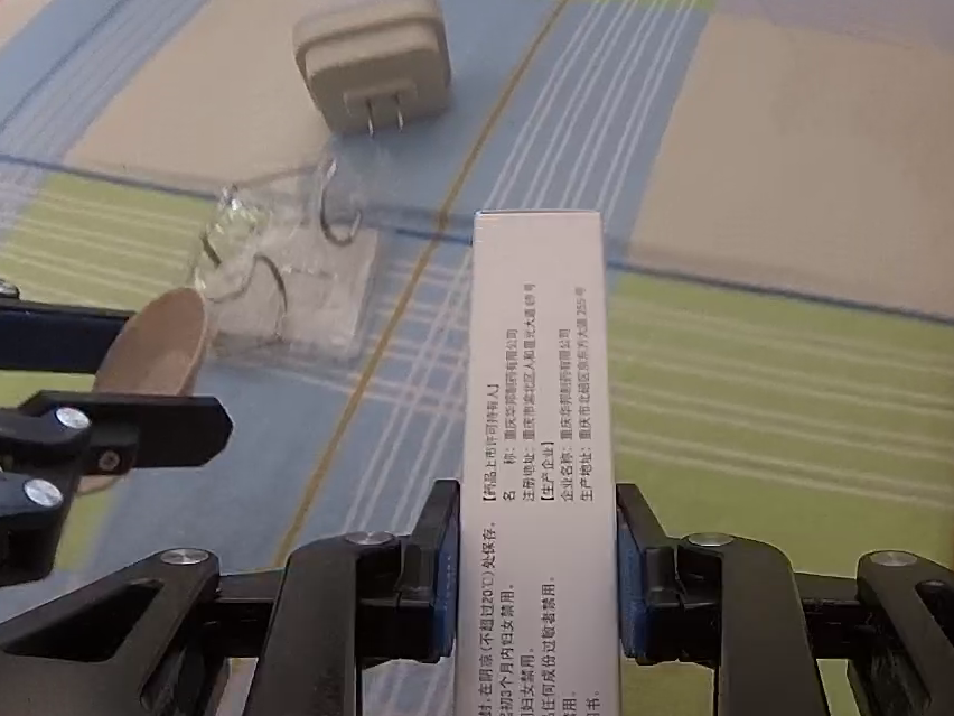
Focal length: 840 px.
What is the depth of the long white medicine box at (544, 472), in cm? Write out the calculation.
True size ≈ 2.1 cm
Edges: (461, 472), (613, 472)
Size in pixels = 613 − 461 = 152 px
Distance from the camera = focal length × true size / size in pixels = 840 × 2.1 / 152 = 11.6 cm
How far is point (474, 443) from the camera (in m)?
0.116
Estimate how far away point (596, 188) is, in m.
0.328
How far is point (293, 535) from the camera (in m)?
0.247
